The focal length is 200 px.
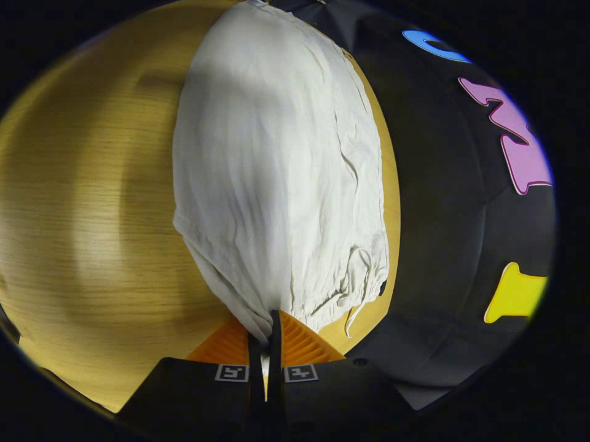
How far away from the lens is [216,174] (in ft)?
0.321

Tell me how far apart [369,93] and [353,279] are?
563mm

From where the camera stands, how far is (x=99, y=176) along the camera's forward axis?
60 millimetres

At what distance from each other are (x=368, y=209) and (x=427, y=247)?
0.295m

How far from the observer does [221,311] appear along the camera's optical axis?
113mm

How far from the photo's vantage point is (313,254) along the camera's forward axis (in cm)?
15.9

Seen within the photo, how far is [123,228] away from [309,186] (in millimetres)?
137

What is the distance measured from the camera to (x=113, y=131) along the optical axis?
0.063 m

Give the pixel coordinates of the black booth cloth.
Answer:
(452,214)

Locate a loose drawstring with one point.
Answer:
[360, 306]

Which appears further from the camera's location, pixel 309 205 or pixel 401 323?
pixel 401 323

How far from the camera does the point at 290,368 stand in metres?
0.056

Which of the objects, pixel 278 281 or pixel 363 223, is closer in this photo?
pixel 278 281

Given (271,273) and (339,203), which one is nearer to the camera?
(271,273)

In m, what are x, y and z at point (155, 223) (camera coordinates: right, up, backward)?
(-0.075, -0.001, -0.087)

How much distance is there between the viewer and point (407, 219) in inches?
18.22

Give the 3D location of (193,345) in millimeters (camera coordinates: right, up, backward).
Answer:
(-65, -98, -96)

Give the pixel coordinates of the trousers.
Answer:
(273,172)

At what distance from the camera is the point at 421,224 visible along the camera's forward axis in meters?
0.425

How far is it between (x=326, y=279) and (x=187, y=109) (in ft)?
0.600
